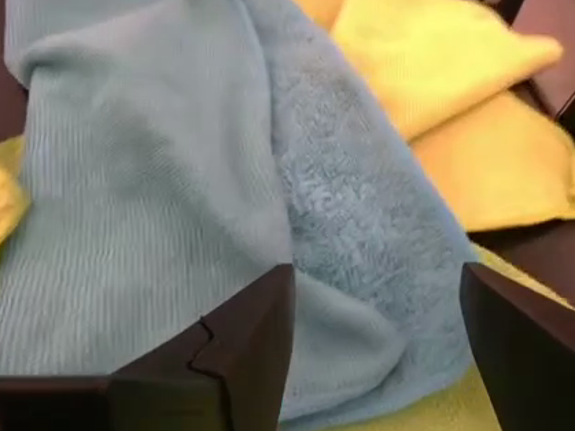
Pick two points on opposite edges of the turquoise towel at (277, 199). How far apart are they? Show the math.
Real size: about 16.4 cm
Edge pixels: (22, 182), (449, 212)
Size in the image = sqrt((449 - 22)^2 + (212 - 182)^2) = 428 px
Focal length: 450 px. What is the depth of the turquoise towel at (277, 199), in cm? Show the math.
Distance = focal length * real size / size in the image = 450 * 16.4 / 428 = 17.2 cm
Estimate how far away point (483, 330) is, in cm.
9.2
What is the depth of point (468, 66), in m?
0.262
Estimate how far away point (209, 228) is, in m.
0.167
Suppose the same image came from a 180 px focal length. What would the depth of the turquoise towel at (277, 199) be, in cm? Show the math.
Distance = focal length * real size / size in the image = 180 * 16.4 / 428 = 6.9 cm
